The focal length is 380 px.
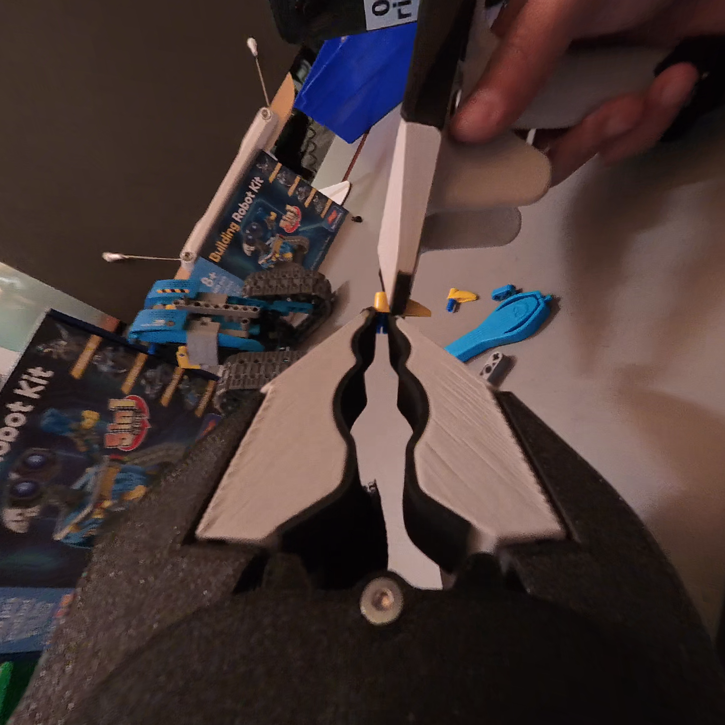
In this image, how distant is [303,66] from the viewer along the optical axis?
3.642ft

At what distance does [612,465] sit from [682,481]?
0.023 m

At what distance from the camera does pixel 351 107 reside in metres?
0.553

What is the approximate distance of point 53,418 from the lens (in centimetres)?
41.0

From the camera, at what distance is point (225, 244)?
18.17 inches

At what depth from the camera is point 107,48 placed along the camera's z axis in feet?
1.426

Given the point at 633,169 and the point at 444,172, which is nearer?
the point at 444,172

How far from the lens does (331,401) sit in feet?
0.304

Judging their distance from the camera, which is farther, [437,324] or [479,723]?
[437,324]

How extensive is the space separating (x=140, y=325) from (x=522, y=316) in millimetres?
295

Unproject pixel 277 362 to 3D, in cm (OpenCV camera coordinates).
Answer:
(-6.9, -0.1, 32.6)

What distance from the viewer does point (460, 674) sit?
1.78 inches

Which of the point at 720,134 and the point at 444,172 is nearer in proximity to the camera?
the point at 444,172

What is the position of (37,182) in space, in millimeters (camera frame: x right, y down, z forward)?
(-357, -201, 443)

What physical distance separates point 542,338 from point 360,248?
0.276m

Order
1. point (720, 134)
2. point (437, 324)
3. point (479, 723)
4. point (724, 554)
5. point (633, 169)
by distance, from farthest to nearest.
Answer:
point (437, 324) → point (633, 169) → point (720, 134) → point (724, 554) → point (479, 723)

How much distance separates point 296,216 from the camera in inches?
19.14

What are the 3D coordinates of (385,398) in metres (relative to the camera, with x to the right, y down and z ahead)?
(0.019, 0.025, 0.281)

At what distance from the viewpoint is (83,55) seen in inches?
17.06

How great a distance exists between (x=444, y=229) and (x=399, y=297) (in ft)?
0.173

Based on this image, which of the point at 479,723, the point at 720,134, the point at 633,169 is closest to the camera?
the point at 479,723

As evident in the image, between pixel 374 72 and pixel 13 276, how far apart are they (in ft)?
13.690

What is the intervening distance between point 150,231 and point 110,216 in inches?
1.71
